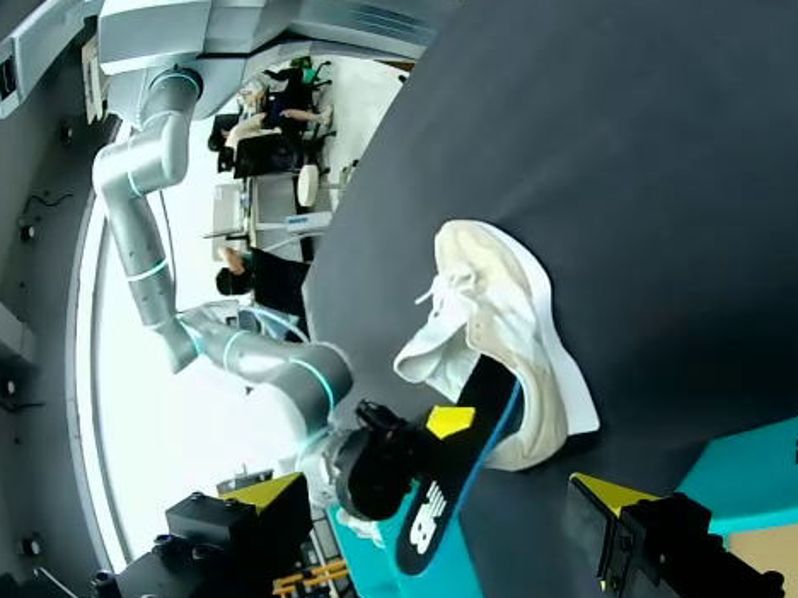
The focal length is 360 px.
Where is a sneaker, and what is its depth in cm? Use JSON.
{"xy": [488, 293], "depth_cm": 33.2}
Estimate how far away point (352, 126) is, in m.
2.650
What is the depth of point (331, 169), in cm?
310.6
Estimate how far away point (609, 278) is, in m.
0.298
